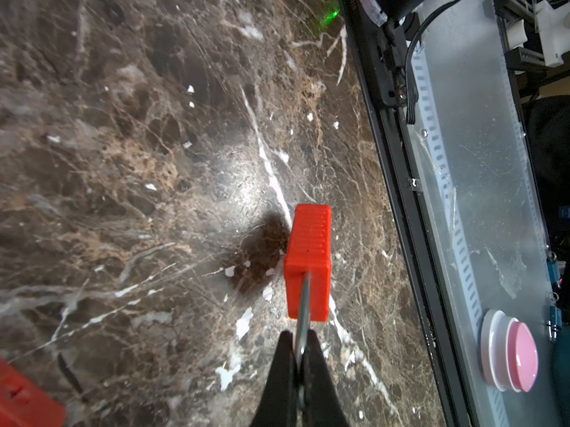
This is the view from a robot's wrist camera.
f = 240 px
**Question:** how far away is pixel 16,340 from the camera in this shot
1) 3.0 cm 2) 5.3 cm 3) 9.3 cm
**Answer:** 3

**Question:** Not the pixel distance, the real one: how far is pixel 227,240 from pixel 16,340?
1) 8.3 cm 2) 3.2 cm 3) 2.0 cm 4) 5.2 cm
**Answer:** 1

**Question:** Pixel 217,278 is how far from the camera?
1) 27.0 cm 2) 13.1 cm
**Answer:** 2

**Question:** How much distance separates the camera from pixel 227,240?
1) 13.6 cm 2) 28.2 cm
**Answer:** 1

